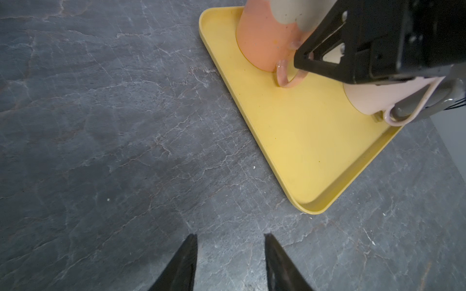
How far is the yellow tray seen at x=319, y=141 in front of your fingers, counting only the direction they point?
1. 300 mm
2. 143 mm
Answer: 2. 143 mm
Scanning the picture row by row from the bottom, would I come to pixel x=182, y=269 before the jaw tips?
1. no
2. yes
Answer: 2. yes
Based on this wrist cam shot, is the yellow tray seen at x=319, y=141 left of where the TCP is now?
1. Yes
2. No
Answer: 2. No
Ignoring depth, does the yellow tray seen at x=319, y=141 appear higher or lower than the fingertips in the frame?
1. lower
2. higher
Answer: 2. higher
